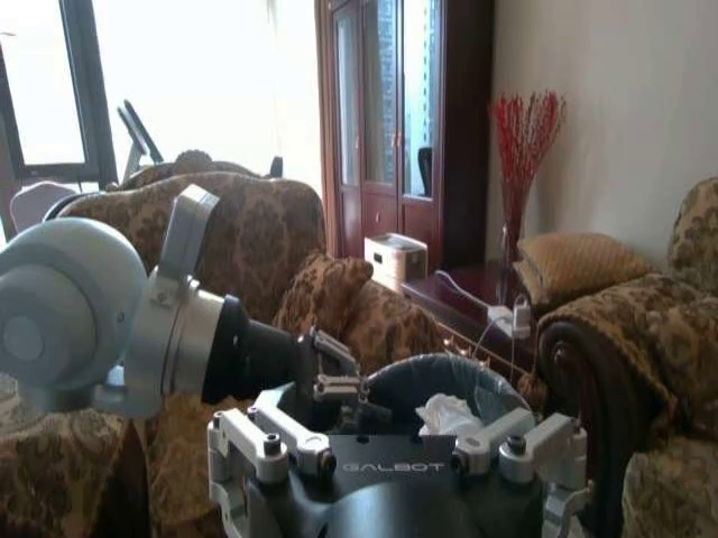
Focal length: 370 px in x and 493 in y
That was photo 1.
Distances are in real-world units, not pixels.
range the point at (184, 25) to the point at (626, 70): 3.1 metres
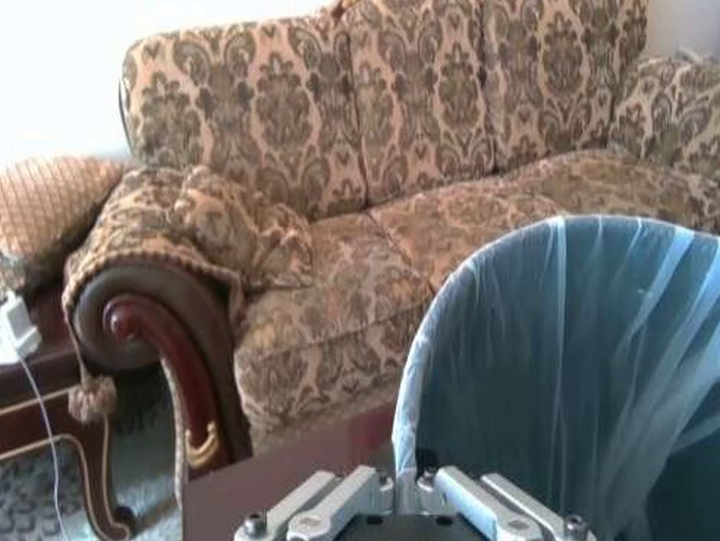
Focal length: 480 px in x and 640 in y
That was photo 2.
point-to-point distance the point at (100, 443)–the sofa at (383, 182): 1.1 metres
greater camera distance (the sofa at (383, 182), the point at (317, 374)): The sofa at (383, 182)
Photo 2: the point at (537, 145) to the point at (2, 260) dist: 1.8 metres
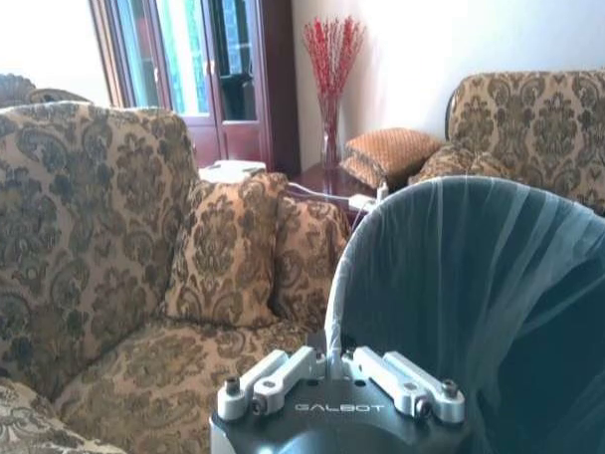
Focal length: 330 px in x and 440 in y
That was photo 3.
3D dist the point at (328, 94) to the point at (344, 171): 0.4 metres
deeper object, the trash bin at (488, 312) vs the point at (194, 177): The point at (194, 177)
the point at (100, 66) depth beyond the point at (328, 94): 0.6 metres
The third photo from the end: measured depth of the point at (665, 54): 1.6 metres
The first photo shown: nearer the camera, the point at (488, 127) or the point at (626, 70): The point at (626, 70)
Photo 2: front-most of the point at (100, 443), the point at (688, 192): The point at (100, 443)
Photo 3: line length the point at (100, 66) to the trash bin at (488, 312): 3.4 metres
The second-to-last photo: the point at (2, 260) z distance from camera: 1.3 metres
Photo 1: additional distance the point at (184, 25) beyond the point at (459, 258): 0.4 metres
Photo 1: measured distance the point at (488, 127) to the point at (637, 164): 0.9 metres
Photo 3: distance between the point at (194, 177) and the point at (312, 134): 1.4 metres
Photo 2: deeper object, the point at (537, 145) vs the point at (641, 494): The point at (537, 145)
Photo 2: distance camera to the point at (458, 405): 0.2 metres
